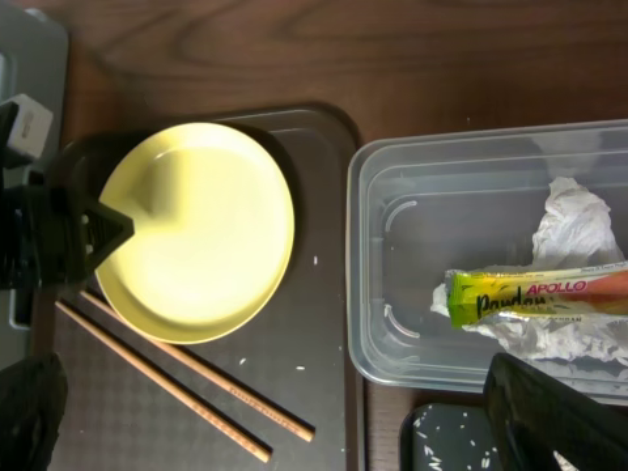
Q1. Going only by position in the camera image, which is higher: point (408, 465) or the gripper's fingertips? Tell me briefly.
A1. The gripper's fingertips are higher in the camera image.

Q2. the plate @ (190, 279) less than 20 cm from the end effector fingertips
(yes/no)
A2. no

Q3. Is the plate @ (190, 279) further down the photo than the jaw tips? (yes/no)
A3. No.

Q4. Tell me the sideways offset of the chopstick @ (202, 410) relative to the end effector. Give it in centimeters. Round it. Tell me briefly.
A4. 6 cm left to line up with the chopstick @ (202, 410).

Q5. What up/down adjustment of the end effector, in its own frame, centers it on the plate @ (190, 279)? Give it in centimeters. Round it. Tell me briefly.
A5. It's 12 cm down in the gripper's frame.

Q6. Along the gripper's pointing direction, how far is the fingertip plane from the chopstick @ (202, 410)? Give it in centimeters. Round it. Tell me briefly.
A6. That'd be 18 cm.

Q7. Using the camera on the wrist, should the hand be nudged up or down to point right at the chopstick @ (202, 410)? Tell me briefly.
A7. Go down to aim at the chopstick @ (202, 410).

